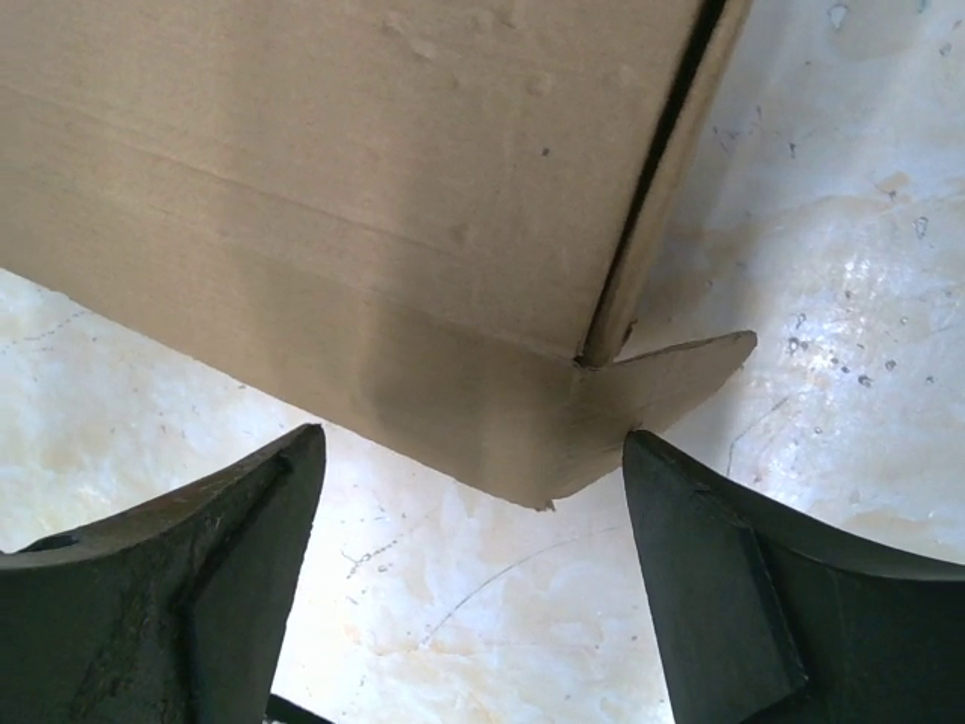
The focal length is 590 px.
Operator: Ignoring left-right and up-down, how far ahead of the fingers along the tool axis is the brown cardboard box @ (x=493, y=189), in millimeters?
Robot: That'd be 24 millimeters.
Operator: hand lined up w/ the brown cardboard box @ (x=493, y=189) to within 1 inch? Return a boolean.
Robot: false
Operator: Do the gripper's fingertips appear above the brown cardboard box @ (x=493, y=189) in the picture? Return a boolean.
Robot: False.
